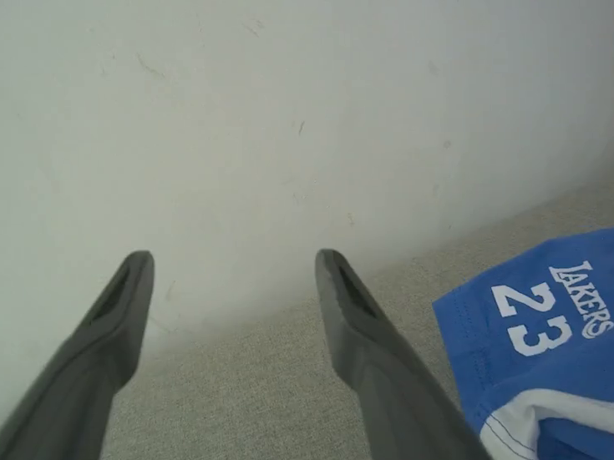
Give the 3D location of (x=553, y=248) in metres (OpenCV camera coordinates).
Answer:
(0.153, 0.011, 0.278)

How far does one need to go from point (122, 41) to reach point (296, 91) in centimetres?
15.9

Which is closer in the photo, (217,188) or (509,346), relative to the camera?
(509,346)

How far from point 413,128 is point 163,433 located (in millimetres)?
360

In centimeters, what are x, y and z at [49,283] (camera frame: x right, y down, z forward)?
(-26.8, 5.7, 39.9)

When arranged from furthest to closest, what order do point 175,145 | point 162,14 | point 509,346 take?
point 175,145
point 162,14
point 509,346

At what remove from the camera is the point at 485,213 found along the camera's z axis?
524 millimetres

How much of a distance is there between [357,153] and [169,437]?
1.011 ft

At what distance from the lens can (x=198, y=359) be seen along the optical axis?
0.349m

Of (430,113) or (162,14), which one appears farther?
(430,113)

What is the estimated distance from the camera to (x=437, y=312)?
289 mm

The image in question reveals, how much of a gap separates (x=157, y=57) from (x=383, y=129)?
23.2cm

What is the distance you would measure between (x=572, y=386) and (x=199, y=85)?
0.328m

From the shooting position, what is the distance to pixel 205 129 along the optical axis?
370 mm

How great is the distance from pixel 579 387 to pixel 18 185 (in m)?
0.425

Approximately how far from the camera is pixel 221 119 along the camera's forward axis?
37.0 centimetres

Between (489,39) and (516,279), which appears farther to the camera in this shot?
(489,39)

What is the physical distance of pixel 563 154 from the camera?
511 mm

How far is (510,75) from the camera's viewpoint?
43.8cm

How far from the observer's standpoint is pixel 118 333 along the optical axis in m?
0.075

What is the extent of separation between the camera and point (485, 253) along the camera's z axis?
1.235 ft

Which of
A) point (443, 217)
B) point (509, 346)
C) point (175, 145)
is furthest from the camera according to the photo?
point (443, 217)

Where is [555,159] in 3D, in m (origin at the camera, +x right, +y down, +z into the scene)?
(0.290, -0.083, 0.513)
